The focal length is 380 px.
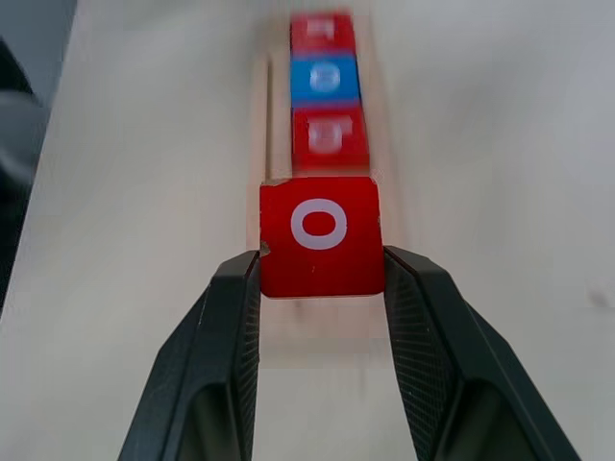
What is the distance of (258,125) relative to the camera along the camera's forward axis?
18.3 centimetres

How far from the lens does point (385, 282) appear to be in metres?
0.096

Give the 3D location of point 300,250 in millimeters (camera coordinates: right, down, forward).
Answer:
(0, 5, 98)

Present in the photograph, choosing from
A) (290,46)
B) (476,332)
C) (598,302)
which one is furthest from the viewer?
(290,46)

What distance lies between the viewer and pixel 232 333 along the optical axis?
0.064 m

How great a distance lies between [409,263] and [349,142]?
9.4 centimetres

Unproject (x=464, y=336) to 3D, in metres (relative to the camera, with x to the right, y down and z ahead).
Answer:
(0.027, 0.018, 0.062)

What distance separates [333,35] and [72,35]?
16.4cm

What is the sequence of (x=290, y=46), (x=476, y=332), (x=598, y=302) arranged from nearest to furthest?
(x=476, y=332), (x=598, y=302), (x=290, y=46)

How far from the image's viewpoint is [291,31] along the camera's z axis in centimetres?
20.0

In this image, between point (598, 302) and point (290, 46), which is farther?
point (290, 46)

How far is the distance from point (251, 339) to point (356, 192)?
0.049 m

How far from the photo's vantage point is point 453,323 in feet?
0.212

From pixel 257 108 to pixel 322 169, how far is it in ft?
0.174

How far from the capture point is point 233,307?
0.069 meters

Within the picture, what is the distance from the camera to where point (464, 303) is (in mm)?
68

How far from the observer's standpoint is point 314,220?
10.0 centimetres

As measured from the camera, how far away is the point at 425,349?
0.224ft

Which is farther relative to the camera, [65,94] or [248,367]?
[65,94]

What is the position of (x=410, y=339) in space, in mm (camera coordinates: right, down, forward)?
(22, 22, 76)

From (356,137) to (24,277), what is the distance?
0.163 m

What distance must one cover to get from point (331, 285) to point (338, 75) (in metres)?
0.122

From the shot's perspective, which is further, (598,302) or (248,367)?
(598,302)
